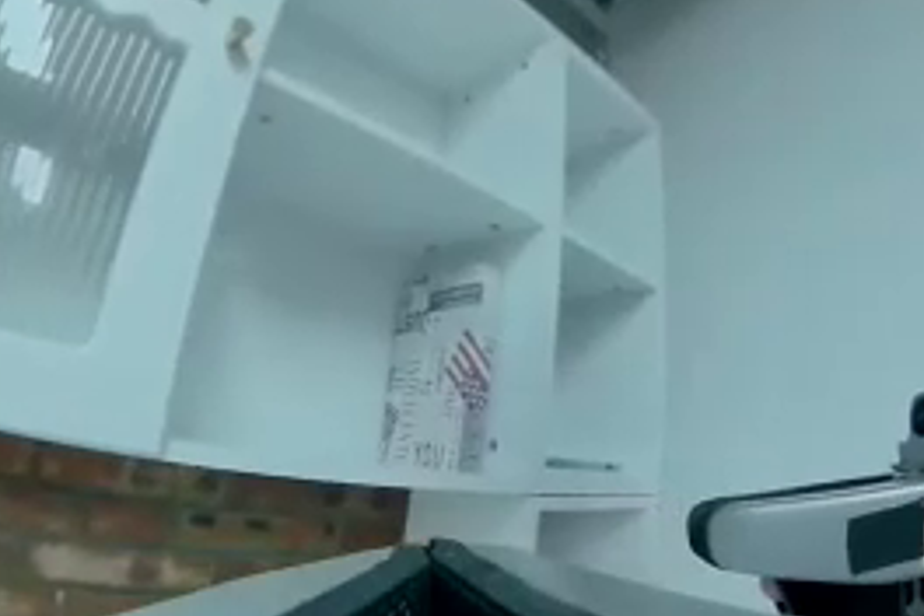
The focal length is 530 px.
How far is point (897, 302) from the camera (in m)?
0.717
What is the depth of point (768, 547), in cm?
13.9
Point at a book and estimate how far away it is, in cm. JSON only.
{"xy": [446, 376], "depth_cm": 63.8}
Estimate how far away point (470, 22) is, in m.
0.727
